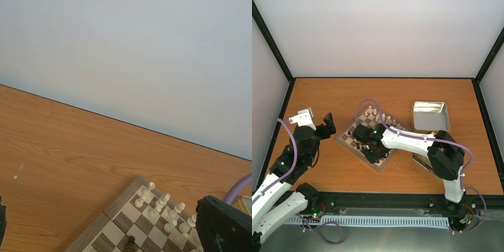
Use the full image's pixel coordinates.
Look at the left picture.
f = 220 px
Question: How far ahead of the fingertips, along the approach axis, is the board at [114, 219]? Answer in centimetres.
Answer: 20.9 cm

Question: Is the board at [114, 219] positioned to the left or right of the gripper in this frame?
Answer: right

